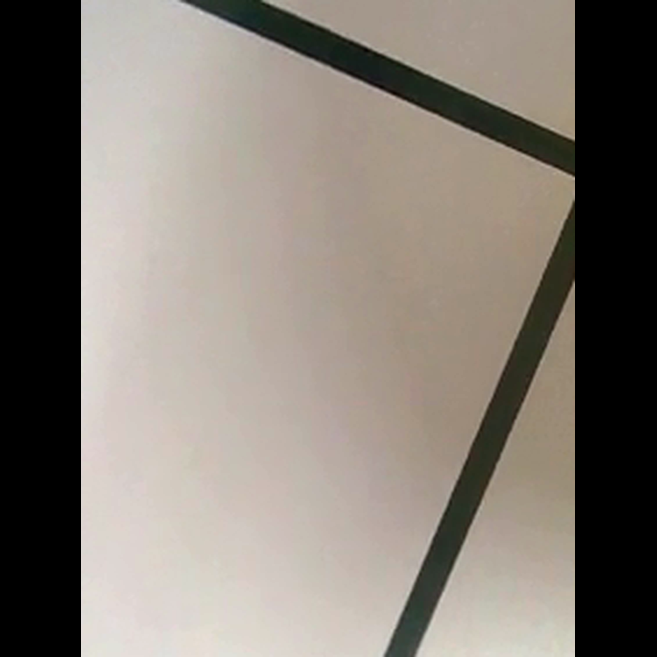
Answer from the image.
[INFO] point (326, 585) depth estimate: 11.6 cm.
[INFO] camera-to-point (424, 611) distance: 11.6 cm.
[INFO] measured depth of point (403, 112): 11.8 cm.
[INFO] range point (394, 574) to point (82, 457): 4.2 cm.
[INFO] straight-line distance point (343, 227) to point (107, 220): 2.9 cm.
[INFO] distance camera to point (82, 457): 11.6 cm.
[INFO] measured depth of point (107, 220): 11.7 cm.
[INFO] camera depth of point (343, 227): 11.7 cm.
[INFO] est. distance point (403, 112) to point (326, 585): 6.0 cm.
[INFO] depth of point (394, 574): 11.6 cm.
